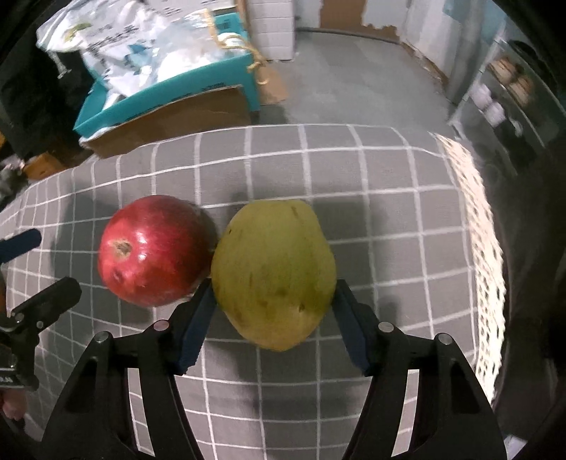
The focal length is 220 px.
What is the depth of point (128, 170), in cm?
15.6
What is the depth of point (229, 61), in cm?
24.4
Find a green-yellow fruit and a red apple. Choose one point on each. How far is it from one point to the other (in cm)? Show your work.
Green-yellow fruit: pixel (274, 267), depth ≈ 8.7 cm
Red apple: pixel (154, 256), depth ≈ 9.5 cm
Offset across the image ≈ 5.9 cm
Depth offset = 9.5 - 8.7 = 0.8 cm
Total distance = sqrt(offset across the image^2 + depth offset^2) = sqrt(5.9^2 + 0.8^2) = 6.0 cm
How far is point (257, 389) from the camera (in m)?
0.12
